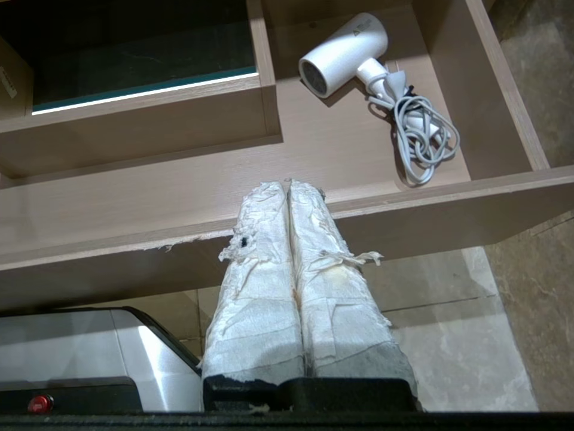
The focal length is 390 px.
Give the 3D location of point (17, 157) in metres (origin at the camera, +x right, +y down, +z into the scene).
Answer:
(-0.364, -0.079, 0.483)

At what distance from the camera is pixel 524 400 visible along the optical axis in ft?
2.22

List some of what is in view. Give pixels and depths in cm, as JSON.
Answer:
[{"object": "drawer", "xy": [107, 198], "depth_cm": 51.1}, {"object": "hair dryer", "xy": [344, 54], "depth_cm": 52.6}]

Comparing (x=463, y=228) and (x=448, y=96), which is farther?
(x=448, y=96)

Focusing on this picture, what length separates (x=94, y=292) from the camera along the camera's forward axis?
0.43 m

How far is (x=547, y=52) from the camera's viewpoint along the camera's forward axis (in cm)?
52.7

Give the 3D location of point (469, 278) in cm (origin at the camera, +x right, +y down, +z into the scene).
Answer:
(33.1, 11.5, 71.6)

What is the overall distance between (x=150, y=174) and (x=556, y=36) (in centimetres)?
55.8

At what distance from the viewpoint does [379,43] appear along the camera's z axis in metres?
0.54

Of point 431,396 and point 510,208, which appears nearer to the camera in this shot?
point 510,208

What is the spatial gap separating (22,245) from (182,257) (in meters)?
0.30

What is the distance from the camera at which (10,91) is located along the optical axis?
0.55 metres

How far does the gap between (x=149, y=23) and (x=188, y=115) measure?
0.868 ft

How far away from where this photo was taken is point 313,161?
53.0 cm

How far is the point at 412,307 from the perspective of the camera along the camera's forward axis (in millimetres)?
696

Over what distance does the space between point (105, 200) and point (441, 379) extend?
0.62m

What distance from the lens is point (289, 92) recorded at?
56.9 cm
